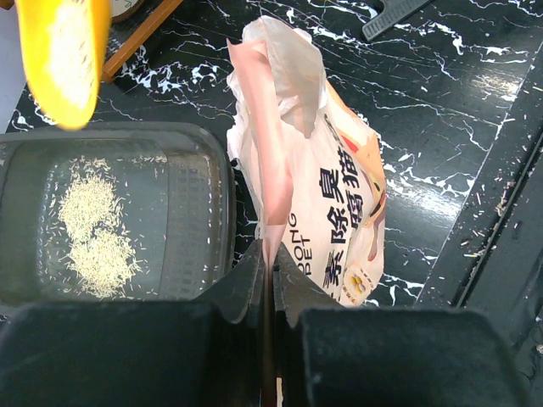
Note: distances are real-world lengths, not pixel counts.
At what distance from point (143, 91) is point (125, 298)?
0.306m

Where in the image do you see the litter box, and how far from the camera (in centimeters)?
(225, 195), 36.1 centimeters

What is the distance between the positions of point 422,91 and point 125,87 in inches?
16.75

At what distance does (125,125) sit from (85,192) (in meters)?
0.161

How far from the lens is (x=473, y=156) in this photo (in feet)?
1.186

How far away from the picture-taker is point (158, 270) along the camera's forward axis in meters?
0.448

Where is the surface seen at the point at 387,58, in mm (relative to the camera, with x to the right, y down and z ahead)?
(138, -179, 397)

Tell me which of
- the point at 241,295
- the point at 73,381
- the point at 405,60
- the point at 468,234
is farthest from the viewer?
the point at 405,60

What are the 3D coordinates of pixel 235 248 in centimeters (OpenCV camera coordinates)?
(-4.9, 5.5, 43.3)

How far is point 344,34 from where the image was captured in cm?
41.5

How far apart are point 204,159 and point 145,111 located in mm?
200

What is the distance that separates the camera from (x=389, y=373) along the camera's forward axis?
32 mm

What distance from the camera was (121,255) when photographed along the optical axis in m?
0.467

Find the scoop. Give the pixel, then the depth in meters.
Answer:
[64, 51], 0.220 meters

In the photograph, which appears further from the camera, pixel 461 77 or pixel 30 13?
pixel 461 77

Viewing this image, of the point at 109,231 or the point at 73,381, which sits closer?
the point at 73,381

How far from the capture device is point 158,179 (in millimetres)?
461

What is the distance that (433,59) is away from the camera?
38.2cm

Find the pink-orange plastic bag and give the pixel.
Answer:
[339,195]

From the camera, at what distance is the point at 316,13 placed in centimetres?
42.8

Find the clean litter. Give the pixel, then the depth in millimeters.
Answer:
[93, 229], 484 millimeters
